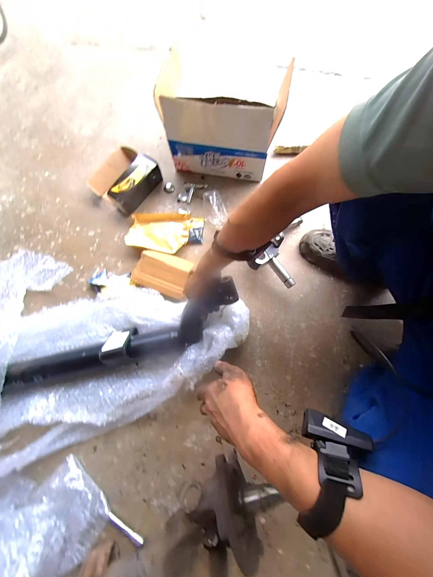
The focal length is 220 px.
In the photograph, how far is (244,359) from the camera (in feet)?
1.939

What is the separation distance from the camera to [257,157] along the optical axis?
0.651 metres

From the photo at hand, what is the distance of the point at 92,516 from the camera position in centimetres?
48.4

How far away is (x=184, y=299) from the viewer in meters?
0.613

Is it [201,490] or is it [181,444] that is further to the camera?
[181,444]

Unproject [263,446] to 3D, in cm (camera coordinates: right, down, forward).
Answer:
(5.0, 16.7, 23.1)

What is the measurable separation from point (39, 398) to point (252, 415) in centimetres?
58.3

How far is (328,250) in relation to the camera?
605 mm

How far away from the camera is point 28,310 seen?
0.643 meters

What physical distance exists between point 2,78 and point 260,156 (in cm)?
110.2

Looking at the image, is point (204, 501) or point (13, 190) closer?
point (204, 501)

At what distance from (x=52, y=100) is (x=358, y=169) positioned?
111.0 centimetres

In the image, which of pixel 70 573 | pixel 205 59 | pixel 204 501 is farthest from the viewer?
pixel 205 59

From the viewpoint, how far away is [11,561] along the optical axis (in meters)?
0.430

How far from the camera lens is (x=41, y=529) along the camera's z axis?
0.457 meters

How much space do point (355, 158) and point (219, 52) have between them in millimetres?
1217

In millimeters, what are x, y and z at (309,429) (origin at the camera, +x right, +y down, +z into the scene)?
(108, 164, 253)

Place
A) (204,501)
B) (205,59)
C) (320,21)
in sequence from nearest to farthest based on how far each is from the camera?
(204,501), (320,21), (205,59)

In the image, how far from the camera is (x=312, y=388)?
55.7 centimetres

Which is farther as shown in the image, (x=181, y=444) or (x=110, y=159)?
(x=110, y=159)

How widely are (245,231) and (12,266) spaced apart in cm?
72.5

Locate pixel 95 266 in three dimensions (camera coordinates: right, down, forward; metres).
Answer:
(-0.371, -0.065, 0.682)

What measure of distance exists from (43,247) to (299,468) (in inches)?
33.77
